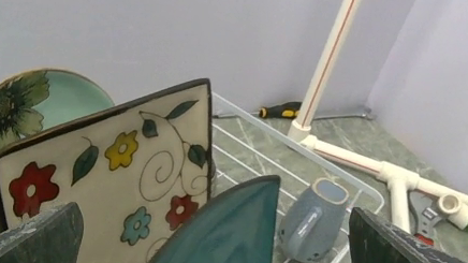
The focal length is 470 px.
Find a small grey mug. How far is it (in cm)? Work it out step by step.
Location: (315, 217)
Opposite edges: (297, 260), (328, 180)
Apparent size = sqrt((328 - 297)^2 + (260 - 180)^2) = 86 px
Real size ≈ 9.9 cm
Depth = focal length * real size / apparent size = 470 * 9.9 / 86 = 54.1 cm
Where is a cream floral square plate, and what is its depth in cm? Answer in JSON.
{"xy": [121, 161], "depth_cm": 36.4}
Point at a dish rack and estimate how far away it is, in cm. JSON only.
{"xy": [242, 132], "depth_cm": 80.8}
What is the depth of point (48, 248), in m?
0.123
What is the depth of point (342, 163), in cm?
80.1
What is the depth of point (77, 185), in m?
0.335
